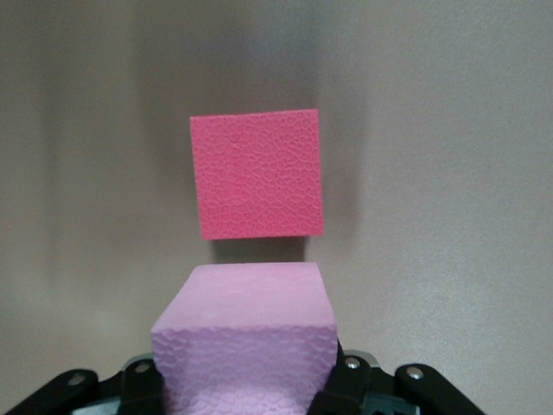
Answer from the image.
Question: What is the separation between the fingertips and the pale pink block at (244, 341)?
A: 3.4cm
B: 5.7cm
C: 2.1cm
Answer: B

